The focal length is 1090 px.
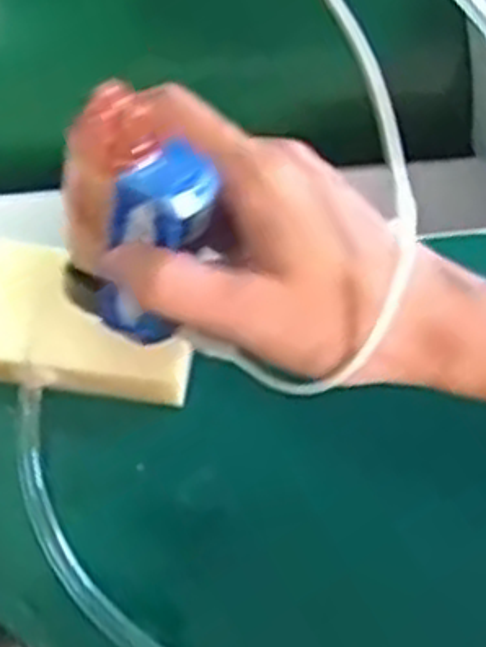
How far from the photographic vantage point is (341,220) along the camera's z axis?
1.151 feet

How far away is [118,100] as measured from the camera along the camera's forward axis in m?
0.333

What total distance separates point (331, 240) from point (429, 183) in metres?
0.225

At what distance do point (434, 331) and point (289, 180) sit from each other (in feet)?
0.219

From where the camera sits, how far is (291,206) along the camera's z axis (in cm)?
34.4

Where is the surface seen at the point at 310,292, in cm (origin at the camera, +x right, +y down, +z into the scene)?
(2.1, -1.0, 34.2)

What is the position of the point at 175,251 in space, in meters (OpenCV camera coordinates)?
(-0.021, -0.023, 0.340)

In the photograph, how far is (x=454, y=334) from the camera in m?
0.349

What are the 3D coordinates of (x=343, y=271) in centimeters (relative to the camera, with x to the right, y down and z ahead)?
(3.2, -1.7, 34.6)

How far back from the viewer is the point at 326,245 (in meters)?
0.346

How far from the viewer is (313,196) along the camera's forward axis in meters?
0.348

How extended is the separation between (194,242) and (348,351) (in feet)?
0.196

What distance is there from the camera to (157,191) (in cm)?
33.3

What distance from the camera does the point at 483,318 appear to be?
355mm

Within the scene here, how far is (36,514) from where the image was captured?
0.417 meters
